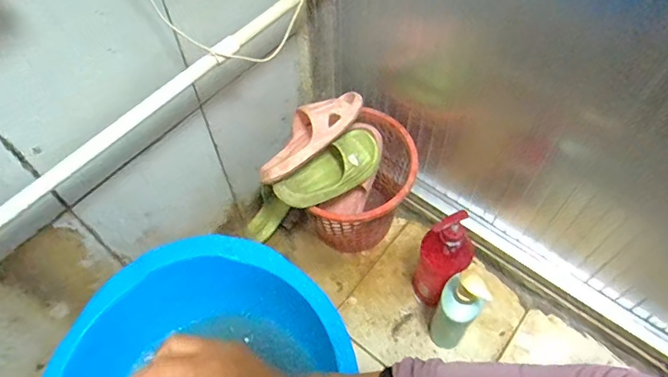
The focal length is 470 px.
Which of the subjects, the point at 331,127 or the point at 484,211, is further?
the point at 484,211

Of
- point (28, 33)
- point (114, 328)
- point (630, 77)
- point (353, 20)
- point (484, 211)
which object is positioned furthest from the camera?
point (484, 211)

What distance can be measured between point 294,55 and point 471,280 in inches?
20.54

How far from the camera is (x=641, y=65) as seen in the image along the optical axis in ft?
2.198

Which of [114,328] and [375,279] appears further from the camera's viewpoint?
[375,279]

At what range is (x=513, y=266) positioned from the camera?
0.956 meters

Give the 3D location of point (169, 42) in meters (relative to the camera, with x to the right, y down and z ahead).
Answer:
(-0.231, -0.204, 0.651)

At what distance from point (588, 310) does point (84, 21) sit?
37.71 inches

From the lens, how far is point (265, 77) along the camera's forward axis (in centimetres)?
88.6

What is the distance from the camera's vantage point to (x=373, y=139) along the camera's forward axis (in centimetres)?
91.9

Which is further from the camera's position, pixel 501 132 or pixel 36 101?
pixel 501 132

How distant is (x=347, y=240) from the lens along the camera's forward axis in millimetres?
954

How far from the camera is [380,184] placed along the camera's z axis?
3.578ft

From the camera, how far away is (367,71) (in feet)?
3.017

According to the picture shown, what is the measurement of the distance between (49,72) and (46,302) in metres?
0.391

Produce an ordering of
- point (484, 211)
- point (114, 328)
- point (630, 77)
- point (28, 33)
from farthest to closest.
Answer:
point (484, 211), point (630, 77), point (114, 328), point (28, 33)

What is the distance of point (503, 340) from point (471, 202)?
0.894 ft

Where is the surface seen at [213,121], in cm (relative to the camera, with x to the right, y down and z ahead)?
(-21.2, -11.9, 82.7)

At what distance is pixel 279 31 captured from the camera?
722mm

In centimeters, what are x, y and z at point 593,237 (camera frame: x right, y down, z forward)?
(48.5, 9.0, 88.4)

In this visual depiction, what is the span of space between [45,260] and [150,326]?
0.218 m

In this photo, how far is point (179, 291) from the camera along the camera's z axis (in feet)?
2.044

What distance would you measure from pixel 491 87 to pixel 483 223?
287 millimetres
